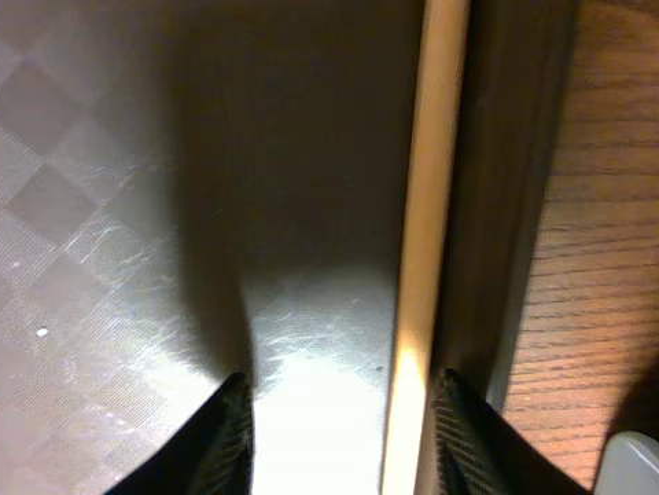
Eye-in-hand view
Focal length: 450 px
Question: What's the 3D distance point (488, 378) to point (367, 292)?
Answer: 3.5 centimetres

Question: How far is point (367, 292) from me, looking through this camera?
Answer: 9.7 centimetres

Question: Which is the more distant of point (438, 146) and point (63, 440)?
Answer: Point (63, 440)

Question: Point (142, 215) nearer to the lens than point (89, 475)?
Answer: Yes

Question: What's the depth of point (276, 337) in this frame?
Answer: 10.0 centimetres

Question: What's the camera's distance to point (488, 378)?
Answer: 10.0 centimetres

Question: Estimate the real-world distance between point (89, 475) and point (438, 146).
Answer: 11.2 centimetres

